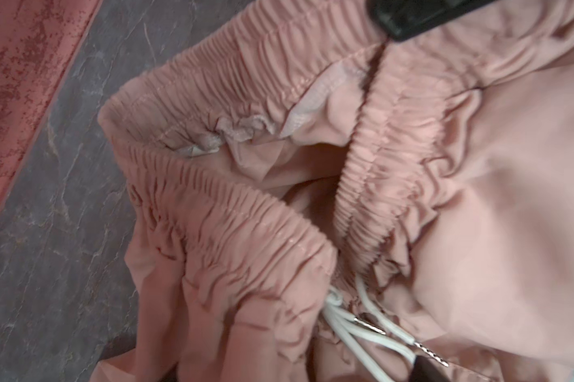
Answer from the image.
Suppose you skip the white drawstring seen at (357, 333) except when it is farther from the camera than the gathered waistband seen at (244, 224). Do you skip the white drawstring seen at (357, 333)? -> no
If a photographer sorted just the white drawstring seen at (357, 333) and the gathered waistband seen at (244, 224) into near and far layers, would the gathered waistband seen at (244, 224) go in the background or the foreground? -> the foreground
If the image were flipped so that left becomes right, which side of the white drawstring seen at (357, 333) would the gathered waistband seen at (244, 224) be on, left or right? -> right
